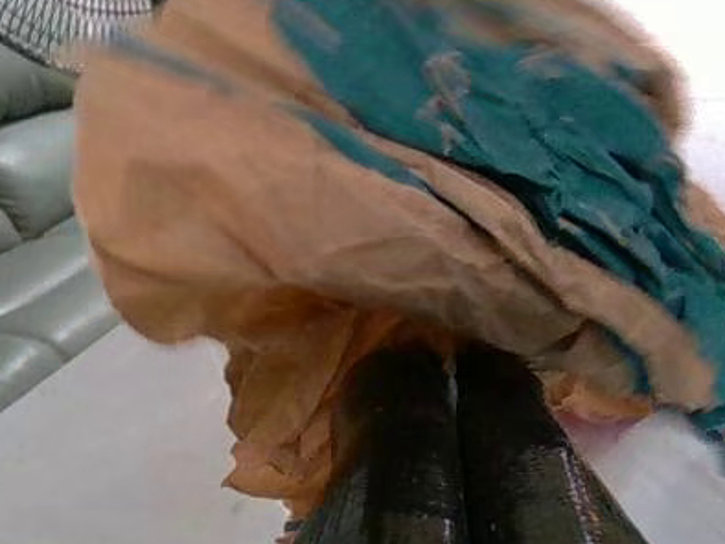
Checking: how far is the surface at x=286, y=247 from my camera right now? 7.7 centimeters
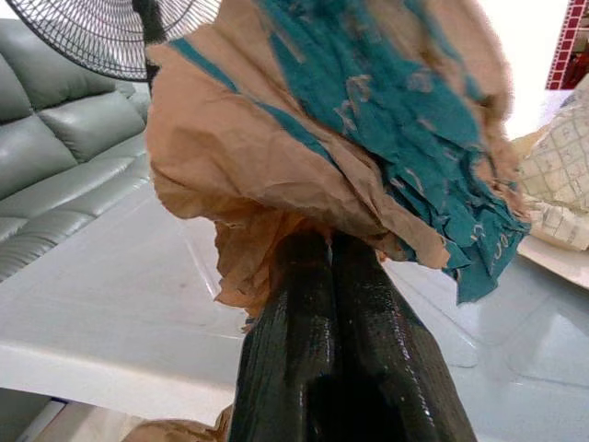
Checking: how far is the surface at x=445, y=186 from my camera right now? 8.6 centimeters
